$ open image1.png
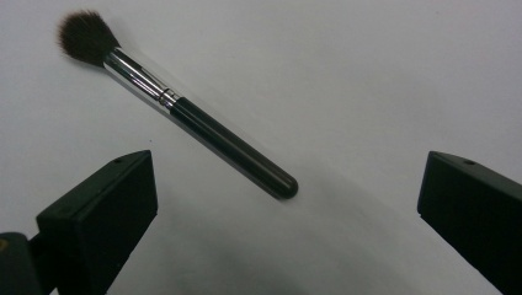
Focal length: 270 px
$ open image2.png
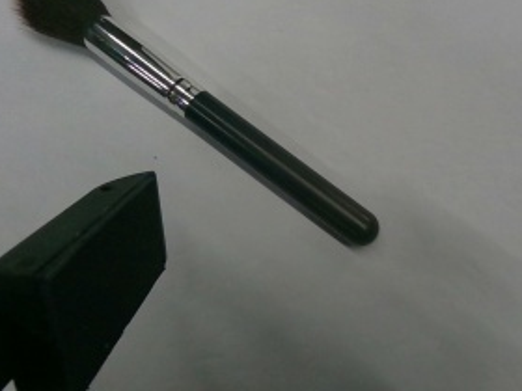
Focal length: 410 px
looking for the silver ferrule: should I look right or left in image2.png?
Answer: left
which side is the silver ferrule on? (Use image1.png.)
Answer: left
